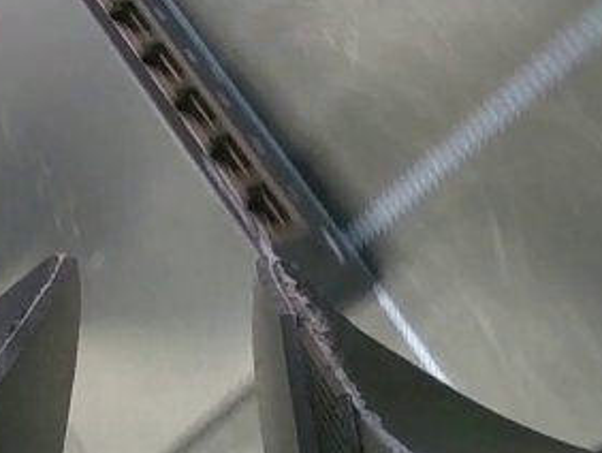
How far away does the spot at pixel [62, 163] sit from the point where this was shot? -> Roughly 20.8cm.
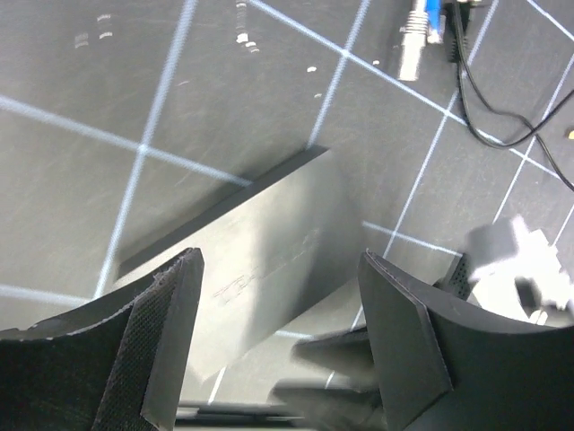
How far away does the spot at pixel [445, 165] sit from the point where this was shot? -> Roughly 30.0cm.
